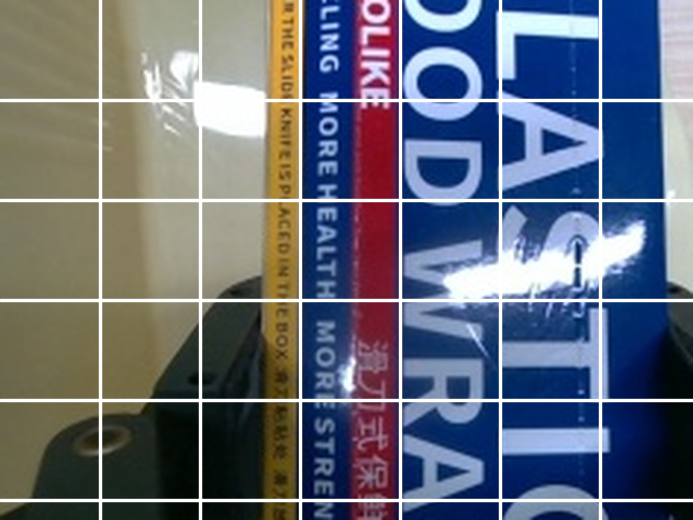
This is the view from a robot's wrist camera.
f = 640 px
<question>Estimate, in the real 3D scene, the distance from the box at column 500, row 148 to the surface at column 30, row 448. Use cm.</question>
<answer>roughly 14.7 centimeters</answer>
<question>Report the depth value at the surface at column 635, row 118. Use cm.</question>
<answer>roughly 8.6 centimeters</answer>
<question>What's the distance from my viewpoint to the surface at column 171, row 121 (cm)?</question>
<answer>roughly 26.8 centimeters</answer>
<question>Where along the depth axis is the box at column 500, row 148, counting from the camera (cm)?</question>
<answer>roughly 8.5 centimeters</answer>
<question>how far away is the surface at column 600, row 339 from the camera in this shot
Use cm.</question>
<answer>roughly 8.2 centimeters</answer>
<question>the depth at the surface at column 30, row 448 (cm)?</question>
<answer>roughly 16.9 centimeters</answer>
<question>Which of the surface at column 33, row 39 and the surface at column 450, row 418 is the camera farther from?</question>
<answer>the surface at column 33, row 39</answer>
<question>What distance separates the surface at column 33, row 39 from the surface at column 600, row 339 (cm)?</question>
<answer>roughly 17.8 centimeters</answer>
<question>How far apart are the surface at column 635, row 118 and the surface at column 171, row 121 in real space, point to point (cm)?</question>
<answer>roughly 21.7 centimeters</answer>
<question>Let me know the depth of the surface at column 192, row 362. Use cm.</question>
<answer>roughly 7.7 centimeters</answer>
